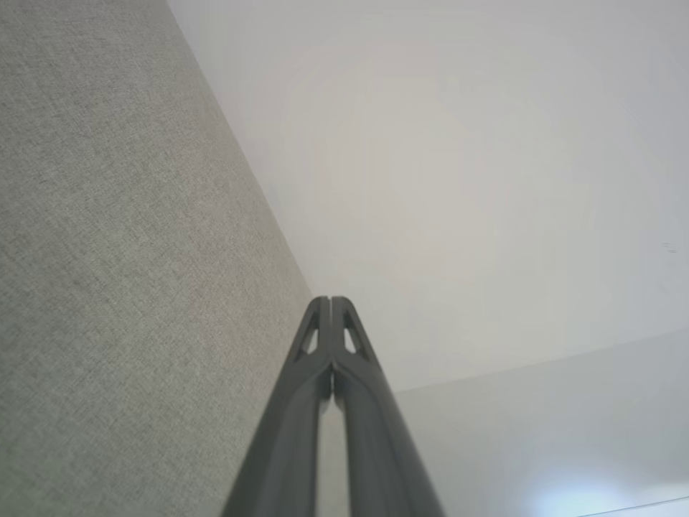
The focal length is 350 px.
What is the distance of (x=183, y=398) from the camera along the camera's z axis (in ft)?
0.67

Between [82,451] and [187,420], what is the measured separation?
0.06 meters

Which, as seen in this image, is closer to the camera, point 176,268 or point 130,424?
point 130,424

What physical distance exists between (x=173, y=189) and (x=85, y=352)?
0.449 feet

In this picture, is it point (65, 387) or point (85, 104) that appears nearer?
point (65, 387)

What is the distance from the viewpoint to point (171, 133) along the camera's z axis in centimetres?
27.9

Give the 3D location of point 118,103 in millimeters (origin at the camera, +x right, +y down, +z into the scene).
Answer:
(-149, -102, 228)

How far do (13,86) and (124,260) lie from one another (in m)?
0.10

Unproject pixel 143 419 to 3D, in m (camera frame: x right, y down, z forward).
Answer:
(-0.105, 0.084, 0.175)

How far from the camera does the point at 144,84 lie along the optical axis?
0.27m

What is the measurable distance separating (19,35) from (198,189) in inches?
5.50

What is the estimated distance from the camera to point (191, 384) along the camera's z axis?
21.2cm

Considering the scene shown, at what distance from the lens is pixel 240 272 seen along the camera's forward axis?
31.5 cm

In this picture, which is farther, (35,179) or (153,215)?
(153,215)

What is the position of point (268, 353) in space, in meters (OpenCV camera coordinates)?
(-0.069, 0.087, 0.315)

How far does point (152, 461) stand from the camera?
17.2 centimetres

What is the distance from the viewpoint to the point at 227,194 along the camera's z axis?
339mm

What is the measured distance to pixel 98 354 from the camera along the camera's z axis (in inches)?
6.41

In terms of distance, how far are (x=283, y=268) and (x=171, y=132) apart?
189mm

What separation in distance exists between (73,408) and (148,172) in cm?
15.5

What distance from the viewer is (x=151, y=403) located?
18.2cm

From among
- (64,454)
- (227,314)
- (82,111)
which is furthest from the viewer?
(227,314)

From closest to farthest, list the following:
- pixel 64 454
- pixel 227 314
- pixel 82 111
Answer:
pixel 64 454 → pixel 82 111 → pixel 227 314
